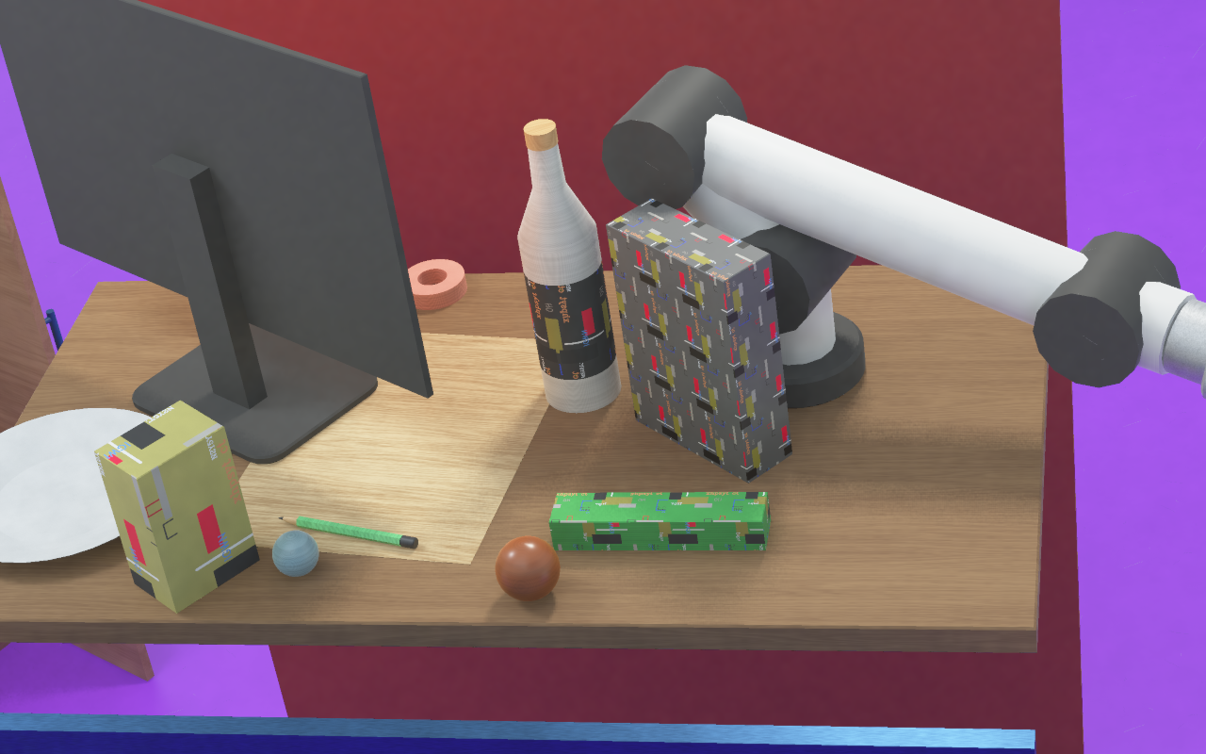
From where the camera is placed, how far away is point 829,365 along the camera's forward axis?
8.046 feet

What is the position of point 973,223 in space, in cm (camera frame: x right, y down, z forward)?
(33.7, -13.9, 231.7)

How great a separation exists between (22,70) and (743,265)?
0.803 meters

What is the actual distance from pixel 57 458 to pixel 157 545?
0.313m

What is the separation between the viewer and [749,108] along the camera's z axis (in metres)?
2.796

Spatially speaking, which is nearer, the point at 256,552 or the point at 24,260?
the point at 256,552

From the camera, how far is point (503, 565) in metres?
2.248

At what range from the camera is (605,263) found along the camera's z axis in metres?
2.947

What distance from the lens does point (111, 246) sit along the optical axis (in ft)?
8.649

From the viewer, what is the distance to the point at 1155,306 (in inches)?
88.71

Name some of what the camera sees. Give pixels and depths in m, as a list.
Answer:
- box (660, 521): 2.291 m
- pencil (353, 532): 2.378 m

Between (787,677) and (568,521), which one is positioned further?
(787,677)

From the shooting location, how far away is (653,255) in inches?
91.10

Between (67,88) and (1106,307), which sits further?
(67,88)

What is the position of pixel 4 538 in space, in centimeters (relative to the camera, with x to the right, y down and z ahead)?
(-57.5, 15.5, 244.7)

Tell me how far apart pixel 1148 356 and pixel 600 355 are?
53.0 cm

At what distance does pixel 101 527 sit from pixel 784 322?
681 millimetres

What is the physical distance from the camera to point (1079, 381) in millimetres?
2302
